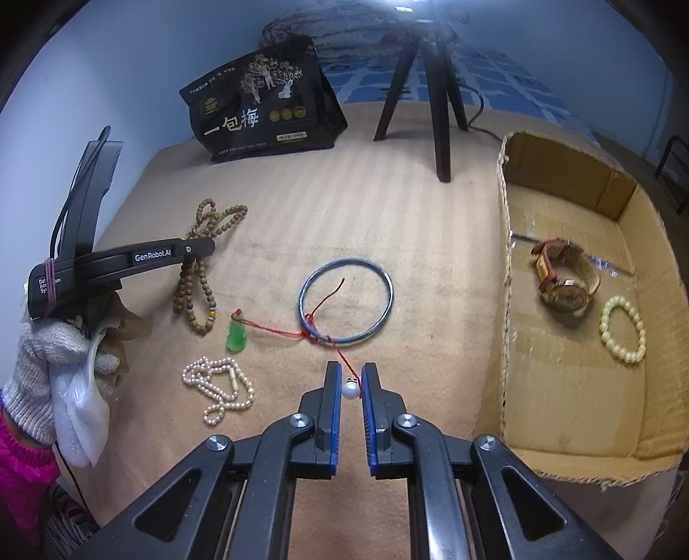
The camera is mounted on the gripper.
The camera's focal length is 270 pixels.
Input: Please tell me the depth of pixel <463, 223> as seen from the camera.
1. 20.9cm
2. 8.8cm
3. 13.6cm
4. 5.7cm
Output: 1
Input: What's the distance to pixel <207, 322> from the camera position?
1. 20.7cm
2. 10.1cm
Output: 1
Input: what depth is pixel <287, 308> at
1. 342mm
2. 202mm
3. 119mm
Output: 2
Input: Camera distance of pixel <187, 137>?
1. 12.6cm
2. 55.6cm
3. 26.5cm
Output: 2
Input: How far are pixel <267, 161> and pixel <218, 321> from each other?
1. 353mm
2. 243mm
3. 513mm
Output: 2
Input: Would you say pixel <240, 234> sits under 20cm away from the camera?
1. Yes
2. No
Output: 2
